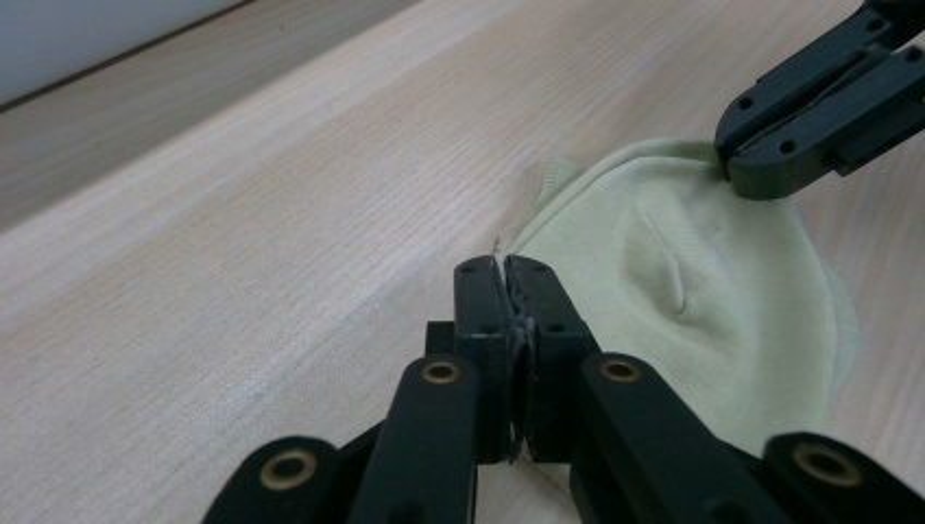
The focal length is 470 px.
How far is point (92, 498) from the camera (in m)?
0.091
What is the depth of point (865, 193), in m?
0.173
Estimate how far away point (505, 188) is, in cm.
14.3
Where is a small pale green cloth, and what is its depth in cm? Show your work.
Position in the image: (705, 289)
Endpoints: (550, 164), (835, 381)
Span in the image = √((835 − 550)² + (381 − 164)²) = 358 px
Physical span ≈ 9.2 cm
Distance = focal length × physical span / span in the image = 470 × 9.2 / 358 = 12.1 cm
